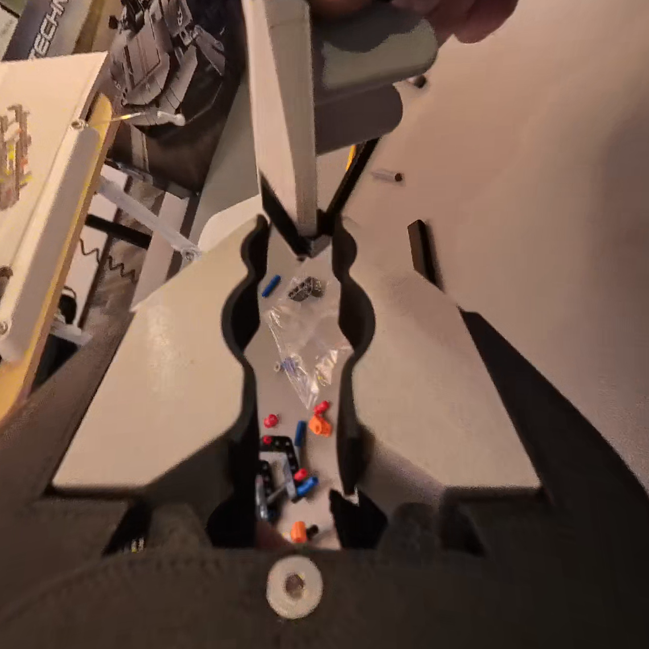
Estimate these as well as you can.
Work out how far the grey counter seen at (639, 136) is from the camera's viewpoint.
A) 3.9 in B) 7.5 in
B)
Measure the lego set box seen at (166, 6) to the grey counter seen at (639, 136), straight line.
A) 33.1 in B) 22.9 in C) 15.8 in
B)
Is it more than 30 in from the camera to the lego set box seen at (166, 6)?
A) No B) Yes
A)
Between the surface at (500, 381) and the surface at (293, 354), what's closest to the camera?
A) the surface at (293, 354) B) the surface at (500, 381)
B)
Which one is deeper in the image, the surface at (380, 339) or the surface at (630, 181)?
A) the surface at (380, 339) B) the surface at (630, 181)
B)
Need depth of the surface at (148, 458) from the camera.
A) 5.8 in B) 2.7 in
B)
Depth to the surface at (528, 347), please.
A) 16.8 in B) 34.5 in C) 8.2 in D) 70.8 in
C)
